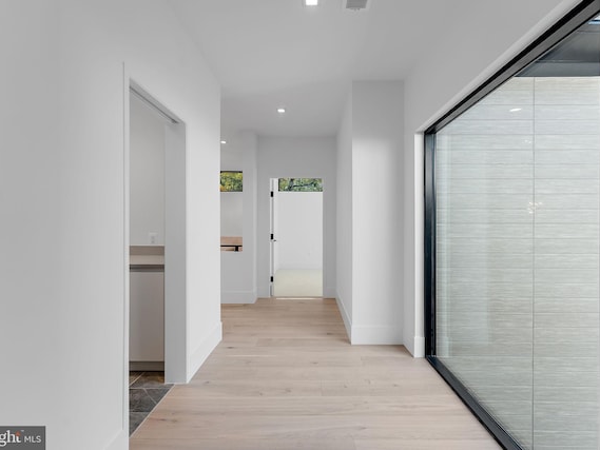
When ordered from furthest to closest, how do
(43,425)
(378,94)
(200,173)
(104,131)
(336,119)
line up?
(336,119)
(378,94)
(200,173)
(104,131)
(43,425)

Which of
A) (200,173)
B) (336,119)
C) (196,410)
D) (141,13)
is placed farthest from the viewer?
(336,119)

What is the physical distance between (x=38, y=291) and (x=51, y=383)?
14.0 inches

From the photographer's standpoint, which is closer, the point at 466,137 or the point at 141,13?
the point at 141,13

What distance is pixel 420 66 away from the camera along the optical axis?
345cm

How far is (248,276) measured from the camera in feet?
20.3

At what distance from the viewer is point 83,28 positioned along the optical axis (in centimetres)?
164

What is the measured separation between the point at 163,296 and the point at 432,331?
8.06 ft

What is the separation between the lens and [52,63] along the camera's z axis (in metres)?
1.44

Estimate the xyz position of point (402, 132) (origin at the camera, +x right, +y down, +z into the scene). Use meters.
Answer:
(1.10, -1.00, 4.01)

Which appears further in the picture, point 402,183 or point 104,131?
point 402,183

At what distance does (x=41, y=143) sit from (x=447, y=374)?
3118 mm

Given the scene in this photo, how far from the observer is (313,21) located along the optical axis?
2.77 metres

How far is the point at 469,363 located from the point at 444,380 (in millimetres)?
428

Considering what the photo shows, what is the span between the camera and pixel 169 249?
301 centimetres

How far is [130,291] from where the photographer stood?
10.5ft

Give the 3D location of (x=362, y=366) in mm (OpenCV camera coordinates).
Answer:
(566, 1279, 3398)

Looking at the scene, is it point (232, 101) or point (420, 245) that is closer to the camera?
point (420, 245)

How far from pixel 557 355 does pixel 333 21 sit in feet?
8.34

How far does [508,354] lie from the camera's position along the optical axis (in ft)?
6.99

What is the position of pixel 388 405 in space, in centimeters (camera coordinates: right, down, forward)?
(63, 127, 264)

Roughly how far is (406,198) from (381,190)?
287mm

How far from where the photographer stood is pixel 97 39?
175 cm
